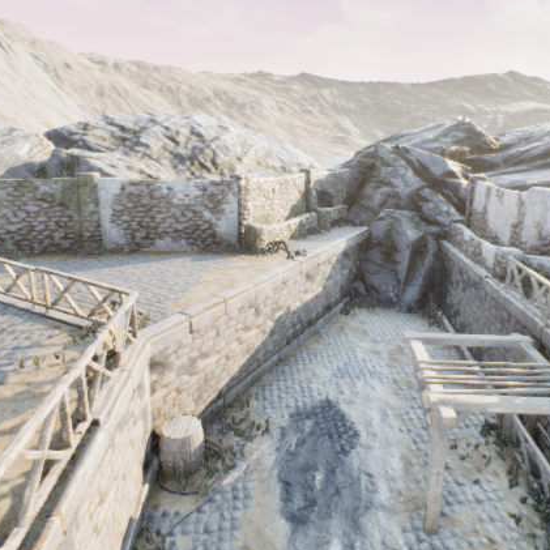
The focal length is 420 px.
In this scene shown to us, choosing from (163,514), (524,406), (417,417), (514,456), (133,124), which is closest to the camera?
(524,406)

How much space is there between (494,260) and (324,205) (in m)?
12.1

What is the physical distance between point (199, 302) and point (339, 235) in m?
10.6

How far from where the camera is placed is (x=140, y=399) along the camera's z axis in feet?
32.2

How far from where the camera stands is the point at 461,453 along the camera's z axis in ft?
35.9

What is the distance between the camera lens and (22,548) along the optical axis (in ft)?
17.5

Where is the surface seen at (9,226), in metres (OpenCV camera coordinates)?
(-10.42, -2.02, 17.69)

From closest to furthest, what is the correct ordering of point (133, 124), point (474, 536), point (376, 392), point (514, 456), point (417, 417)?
point (474, 536) → point (514, 456) → point (417, 417) → point (376, 392) → point (133, 124)

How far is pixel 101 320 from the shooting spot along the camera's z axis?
35.2 ft

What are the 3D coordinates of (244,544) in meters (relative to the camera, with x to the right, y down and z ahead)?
(-0.54, 5.32, 8.95)

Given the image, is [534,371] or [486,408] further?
[534,371]

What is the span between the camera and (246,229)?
1769cm

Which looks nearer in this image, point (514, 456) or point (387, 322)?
point (514, 456)

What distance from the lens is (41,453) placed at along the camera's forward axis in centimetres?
569

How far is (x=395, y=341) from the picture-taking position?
17.1 meters

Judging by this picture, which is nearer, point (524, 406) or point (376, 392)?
point (524, 406)

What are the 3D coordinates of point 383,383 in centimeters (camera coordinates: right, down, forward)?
(373, 362, 1420)

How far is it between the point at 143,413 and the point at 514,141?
2998 cm

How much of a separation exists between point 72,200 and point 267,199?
798cm

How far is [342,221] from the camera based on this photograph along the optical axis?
2445cm

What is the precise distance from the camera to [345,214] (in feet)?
84.2

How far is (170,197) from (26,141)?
906 centimetres

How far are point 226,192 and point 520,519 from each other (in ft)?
46.9
